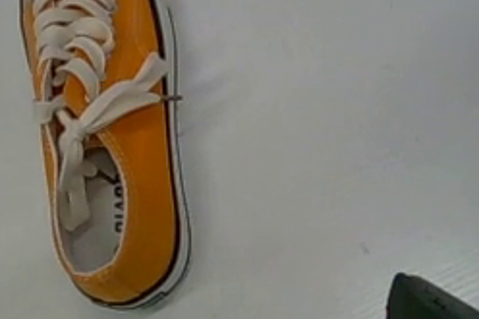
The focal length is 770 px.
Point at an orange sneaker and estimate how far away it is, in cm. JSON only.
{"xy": [97, 22], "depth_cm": 40.9}
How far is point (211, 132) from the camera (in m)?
0.437
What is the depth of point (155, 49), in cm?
42.7
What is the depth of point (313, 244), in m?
0.404
